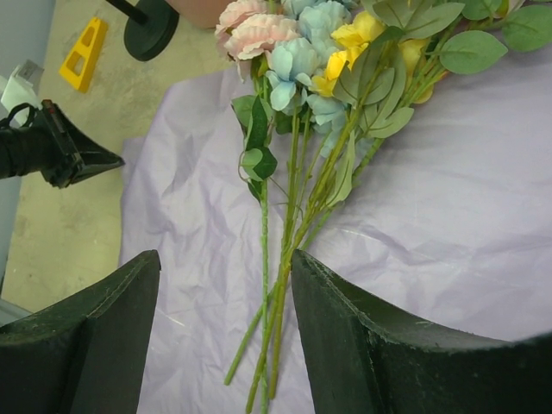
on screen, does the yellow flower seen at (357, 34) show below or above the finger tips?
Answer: above
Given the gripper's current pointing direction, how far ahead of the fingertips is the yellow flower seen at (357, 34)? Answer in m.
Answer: 0.256
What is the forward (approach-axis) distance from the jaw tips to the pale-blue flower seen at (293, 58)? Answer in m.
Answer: 0.237
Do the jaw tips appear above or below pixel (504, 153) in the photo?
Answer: below
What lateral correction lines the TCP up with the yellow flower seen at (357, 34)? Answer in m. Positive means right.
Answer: 0.118
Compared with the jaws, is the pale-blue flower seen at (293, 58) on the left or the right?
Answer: right
